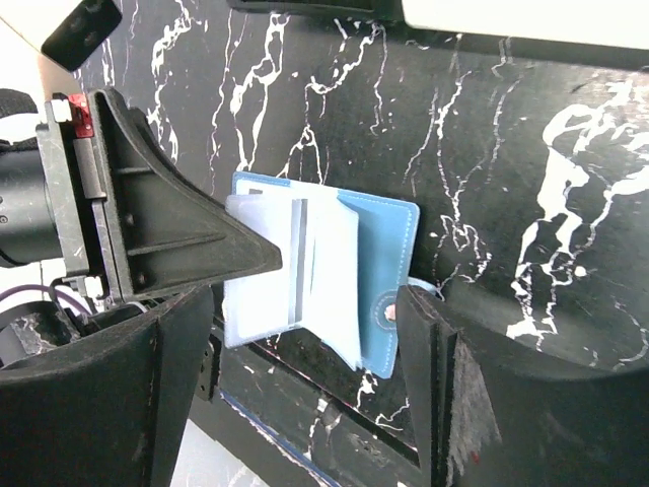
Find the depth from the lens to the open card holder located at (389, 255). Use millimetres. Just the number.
224
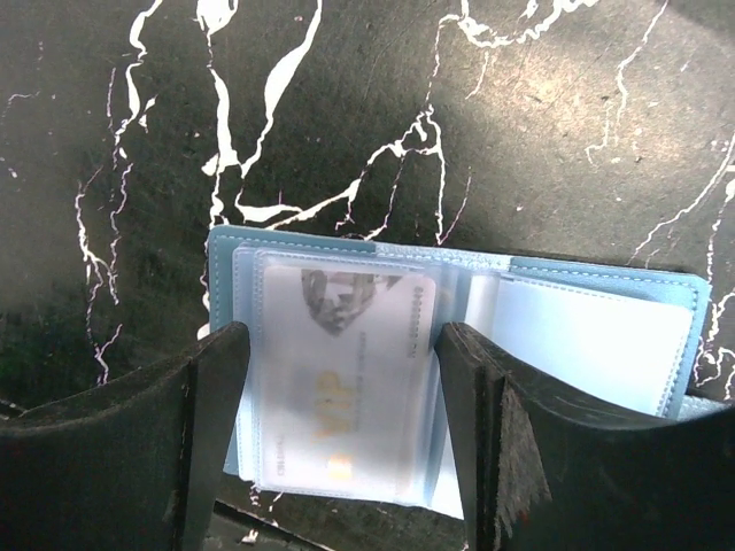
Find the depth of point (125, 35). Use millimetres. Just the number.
140
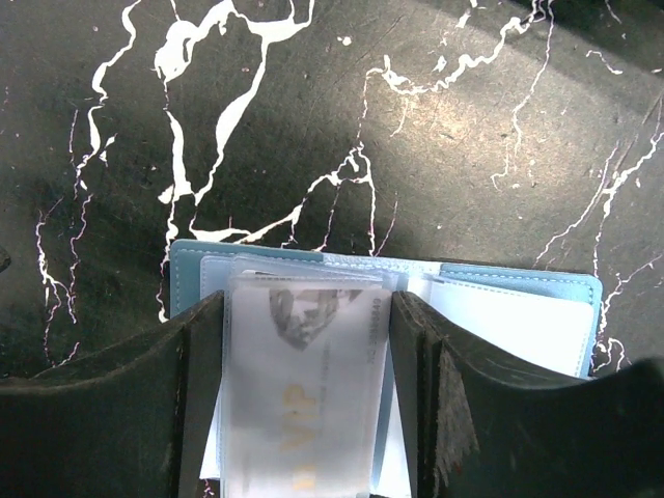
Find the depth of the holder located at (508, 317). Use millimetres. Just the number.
140
